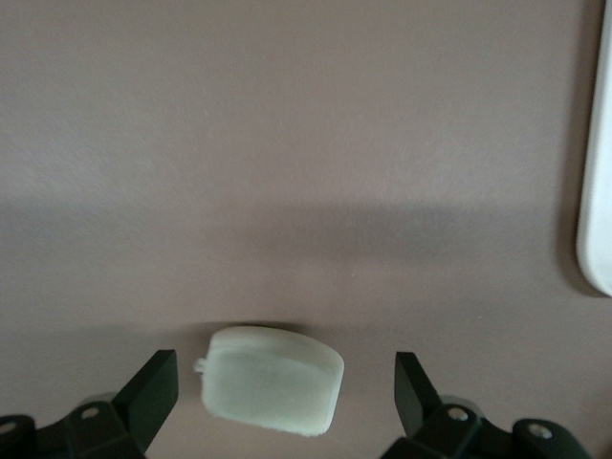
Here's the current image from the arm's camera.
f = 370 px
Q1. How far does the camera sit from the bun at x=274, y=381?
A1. 18.0 centimeters

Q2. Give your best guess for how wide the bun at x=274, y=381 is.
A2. 4.7 centimeters

